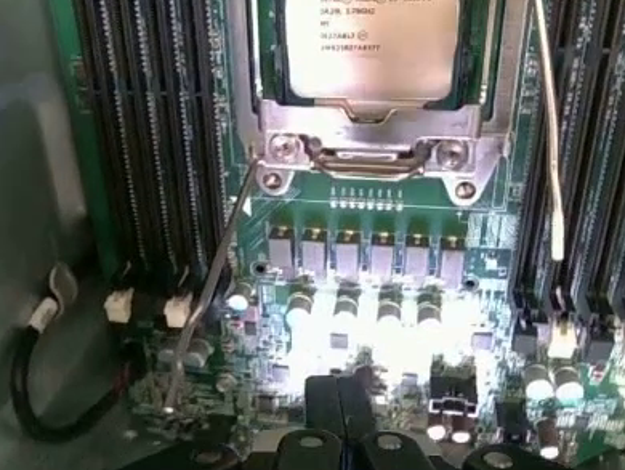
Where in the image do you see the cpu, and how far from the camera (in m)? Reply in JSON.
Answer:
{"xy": [369, 21], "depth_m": 0.158}

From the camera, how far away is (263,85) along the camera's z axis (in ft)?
0.574

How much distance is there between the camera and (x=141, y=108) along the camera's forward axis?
0.182 metres

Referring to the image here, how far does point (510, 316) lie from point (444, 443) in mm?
53

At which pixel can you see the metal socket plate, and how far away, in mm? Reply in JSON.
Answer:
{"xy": [372, 158], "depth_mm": 178}

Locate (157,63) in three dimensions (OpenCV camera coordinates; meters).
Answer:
(-0.044, -0.049, 0.176)

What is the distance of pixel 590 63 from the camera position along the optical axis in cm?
15.9

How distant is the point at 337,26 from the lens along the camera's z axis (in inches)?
6.29

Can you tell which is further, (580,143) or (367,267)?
(367,267)

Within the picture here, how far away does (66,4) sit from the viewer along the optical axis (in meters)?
0.175

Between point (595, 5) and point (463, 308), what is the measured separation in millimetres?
96

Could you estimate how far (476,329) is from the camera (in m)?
0.208

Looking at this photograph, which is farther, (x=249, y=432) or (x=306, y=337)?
(x=249, y=432)

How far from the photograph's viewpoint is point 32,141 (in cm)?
18.1

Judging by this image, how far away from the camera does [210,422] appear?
248 mm

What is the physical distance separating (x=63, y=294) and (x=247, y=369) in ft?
0.235

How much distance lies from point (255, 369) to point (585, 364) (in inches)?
4.40

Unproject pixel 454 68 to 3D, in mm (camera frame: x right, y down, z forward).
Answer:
(36, -43, 163)

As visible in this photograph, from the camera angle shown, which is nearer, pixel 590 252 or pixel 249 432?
pixel 590 252
